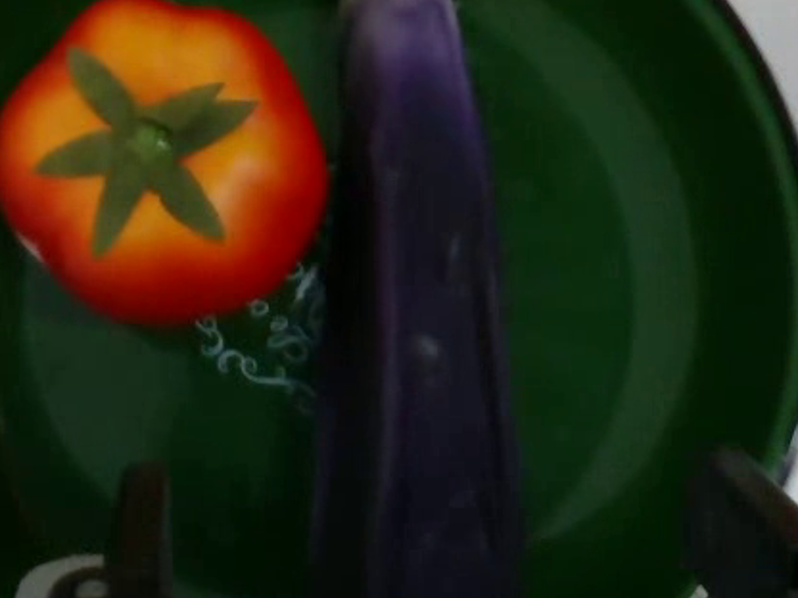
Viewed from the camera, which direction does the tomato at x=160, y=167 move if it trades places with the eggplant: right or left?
right
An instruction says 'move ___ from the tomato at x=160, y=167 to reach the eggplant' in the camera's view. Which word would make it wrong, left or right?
left
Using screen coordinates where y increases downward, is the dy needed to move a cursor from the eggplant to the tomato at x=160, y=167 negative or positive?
negative
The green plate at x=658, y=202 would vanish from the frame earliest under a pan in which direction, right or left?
left
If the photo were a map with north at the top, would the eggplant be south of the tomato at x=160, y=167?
yes
